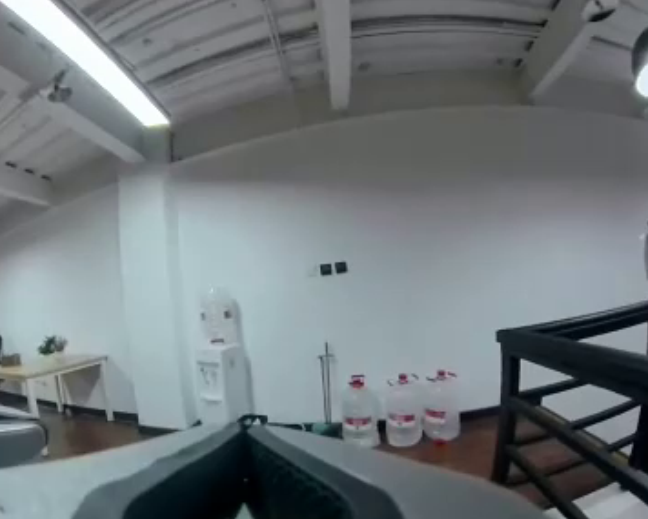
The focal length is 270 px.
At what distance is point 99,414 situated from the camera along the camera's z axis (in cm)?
189.2

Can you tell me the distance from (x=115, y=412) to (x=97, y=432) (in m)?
0.32

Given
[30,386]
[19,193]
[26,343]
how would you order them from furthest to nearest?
[26,343], [19,193], [30,386]

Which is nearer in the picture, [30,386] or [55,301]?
[30,386]

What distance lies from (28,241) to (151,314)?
2.33m

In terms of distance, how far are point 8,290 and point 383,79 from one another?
492.2cm

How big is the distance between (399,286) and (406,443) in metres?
1.12

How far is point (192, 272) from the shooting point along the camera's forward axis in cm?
206.6

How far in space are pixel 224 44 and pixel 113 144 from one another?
1122 millimetres

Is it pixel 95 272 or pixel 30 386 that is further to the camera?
pixel 95 272

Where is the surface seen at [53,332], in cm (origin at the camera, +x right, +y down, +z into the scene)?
(-293.7, 75.9, 198.3)

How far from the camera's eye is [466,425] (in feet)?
6.18

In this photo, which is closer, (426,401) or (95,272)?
(426,401)

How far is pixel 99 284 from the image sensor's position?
2.05 metres

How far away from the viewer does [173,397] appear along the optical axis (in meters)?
1.75

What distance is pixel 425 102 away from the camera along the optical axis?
7.092 ft

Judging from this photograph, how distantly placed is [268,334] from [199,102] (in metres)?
1.99

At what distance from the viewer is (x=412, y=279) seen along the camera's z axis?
2.07 metres

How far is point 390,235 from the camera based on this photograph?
83.19 inches

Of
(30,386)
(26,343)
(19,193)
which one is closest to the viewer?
(30,386)

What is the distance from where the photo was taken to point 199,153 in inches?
83.54

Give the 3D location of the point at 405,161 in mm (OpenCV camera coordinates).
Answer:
(646, -762, 2167)

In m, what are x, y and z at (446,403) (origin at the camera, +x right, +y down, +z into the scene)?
(0.903, 0.962, 1.776)
